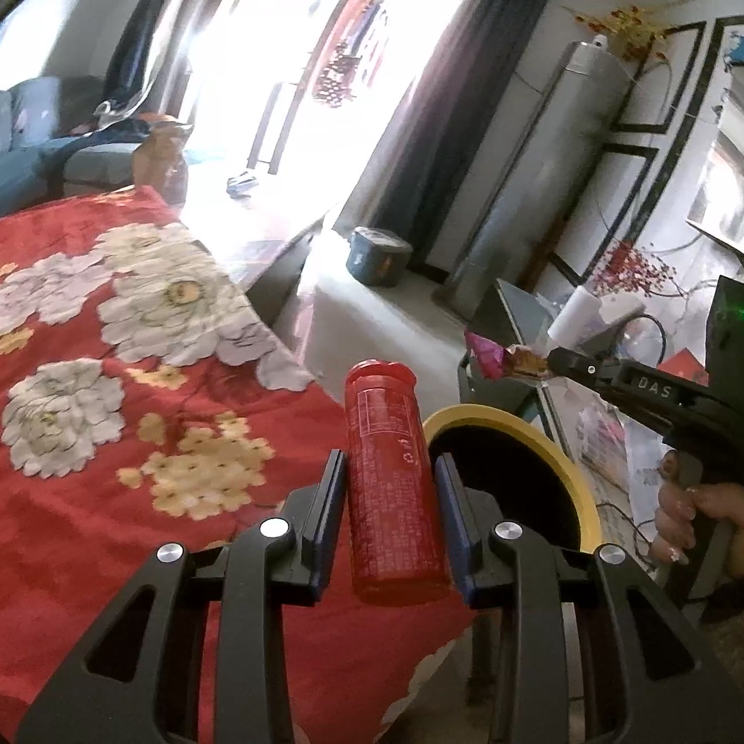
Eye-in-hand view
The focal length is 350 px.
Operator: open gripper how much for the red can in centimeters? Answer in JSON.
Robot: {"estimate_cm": 2.7}
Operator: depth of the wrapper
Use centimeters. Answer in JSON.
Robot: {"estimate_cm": 20.8}
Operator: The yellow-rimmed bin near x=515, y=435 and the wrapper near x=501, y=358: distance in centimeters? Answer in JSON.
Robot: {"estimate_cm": 28.4}
